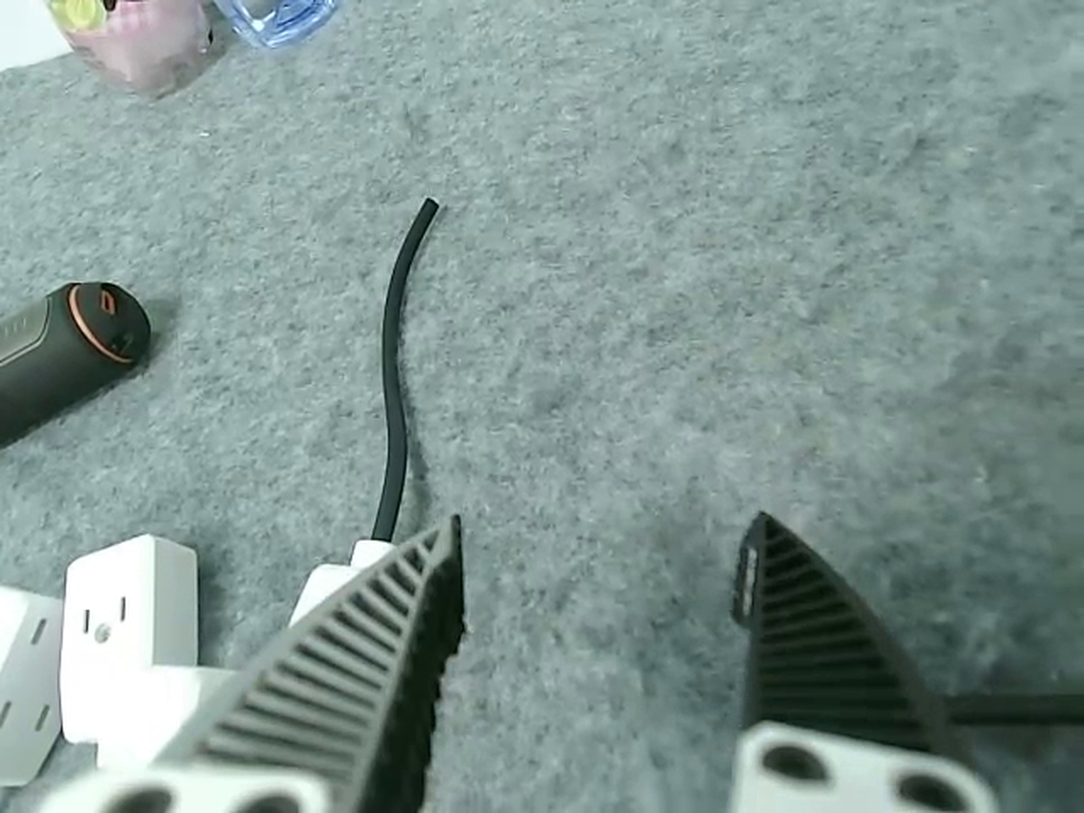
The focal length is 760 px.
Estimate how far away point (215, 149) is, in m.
0.344
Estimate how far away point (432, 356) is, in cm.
23.7
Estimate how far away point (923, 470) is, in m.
0.170
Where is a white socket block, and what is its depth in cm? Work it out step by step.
Location: (27, 617)
Edge pixels: (31, 593), (31, 779)
Size in the image = 779 - 593 = 186 px
Actual size ≈ 5.2 cm
Depth = focal length × actual size / size in the image = 760 × 5.2 / 186 = 21.2 cm
